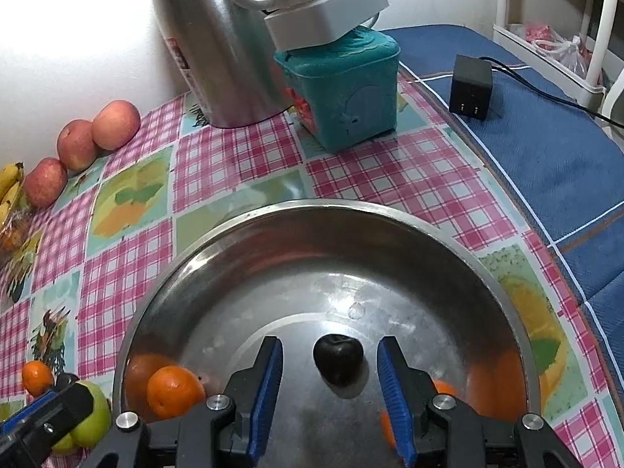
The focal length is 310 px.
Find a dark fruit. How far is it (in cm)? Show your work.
Pixel: (338, 354)
Edge pixels: (313, 351), (360, 367)
Span in pixels = √((360 - 313)² + (367 - 351)²) = 50 px
True span ≈ 2.5 cm
Distance from the camera = focal length × true span / span in pixels = 310 × 2.5 / 50 = 15.5 cm
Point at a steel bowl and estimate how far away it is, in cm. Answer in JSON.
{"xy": [299, 271], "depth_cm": 18.8}
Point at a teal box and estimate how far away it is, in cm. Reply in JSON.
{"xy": [341, 84], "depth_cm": 17.8}
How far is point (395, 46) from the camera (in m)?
0.170
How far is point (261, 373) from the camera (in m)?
0.093
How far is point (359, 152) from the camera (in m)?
0.233
